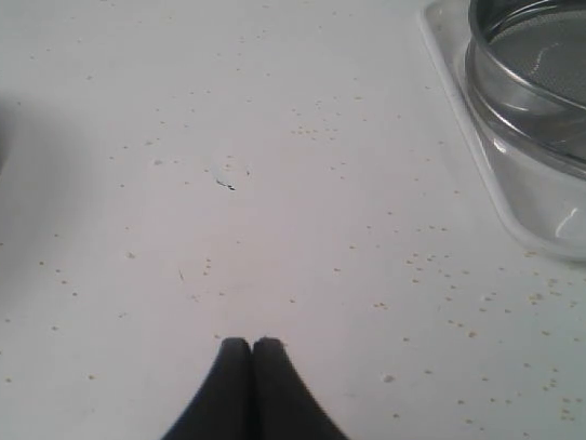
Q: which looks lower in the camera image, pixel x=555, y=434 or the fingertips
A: In the camera image, pixel x=555, y=434 appears lower than the fingertips.
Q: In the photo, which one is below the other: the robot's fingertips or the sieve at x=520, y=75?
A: In the photo, the robot's fingertips are below the sieve at x=520, y=75.
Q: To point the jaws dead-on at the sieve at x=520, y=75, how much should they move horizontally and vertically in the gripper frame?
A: Move the gripper 149 millimeters right and 51 millimeters up.
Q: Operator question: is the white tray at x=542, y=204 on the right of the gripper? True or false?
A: true
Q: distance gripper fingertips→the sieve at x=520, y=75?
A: Estimated at 257 millimeters.
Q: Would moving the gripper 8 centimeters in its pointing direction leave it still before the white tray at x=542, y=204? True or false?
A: true
